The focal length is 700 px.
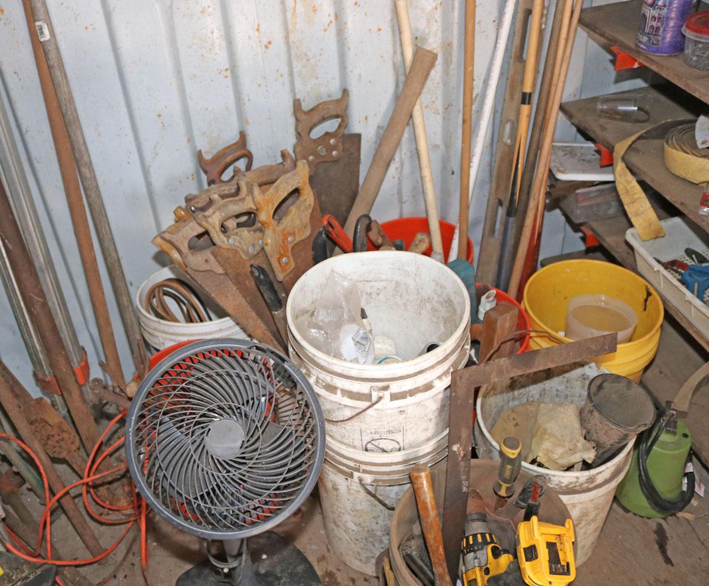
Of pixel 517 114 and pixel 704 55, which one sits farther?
pixel 517 114

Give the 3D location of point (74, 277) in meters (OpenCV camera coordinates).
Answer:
(-0.91, -0.05, 2.28)

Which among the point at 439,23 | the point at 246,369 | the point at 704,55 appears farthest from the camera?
the point at 439,23

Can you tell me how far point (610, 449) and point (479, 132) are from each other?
1.05m

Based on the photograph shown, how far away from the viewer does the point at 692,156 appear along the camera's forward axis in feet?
6.31

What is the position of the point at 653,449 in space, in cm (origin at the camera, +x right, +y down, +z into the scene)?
(86, 45, 202)

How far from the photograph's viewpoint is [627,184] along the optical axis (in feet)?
7.09

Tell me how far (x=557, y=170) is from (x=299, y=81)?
90cm

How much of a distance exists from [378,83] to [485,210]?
66 cm

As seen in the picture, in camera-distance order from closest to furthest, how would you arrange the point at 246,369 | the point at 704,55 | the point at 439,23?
the point at 246,369, the point at 704,55, the point at 439,23

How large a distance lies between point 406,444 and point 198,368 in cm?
55

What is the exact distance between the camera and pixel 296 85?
211 cm

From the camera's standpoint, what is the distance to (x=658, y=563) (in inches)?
81.2

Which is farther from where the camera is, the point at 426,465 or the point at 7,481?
the point at 7,481

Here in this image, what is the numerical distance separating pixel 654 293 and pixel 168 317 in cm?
153

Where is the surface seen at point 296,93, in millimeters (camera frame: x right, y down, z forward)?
(-174, -603, 2123)

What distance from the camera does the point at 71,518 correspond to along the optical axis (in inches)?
79.8

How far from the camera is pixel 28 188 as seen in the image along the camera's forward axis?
2.02 meters

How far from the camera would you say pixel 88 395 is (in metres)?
2.19

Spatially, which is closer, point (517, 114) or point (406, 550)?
point (406, 550)

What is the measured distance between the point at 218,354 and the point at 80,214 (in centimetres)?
73

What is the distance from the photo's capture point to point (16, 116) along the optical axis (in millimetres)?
1939

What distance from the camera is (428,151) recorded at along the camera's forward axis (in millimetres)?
2256
